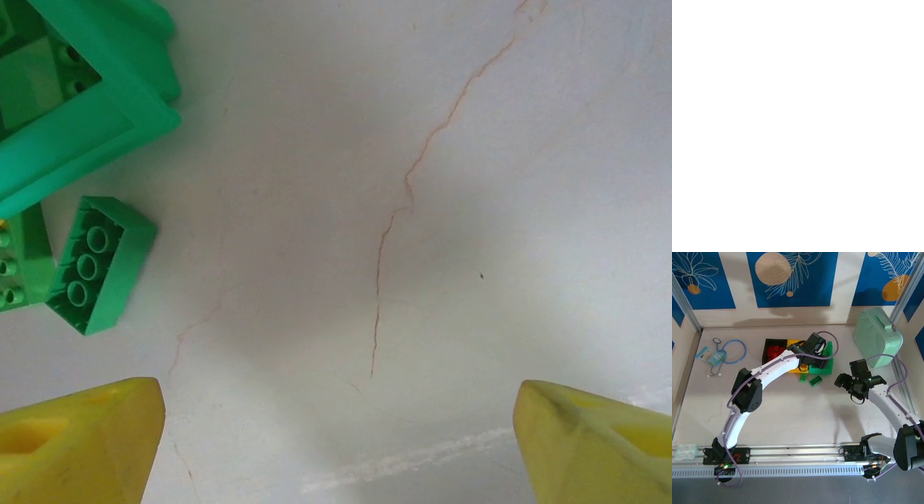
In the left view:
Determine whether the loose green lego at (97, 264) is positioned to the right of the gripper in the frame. no
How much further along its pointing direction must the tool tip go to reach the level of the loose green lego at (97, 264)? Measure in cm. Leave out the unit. 10.6
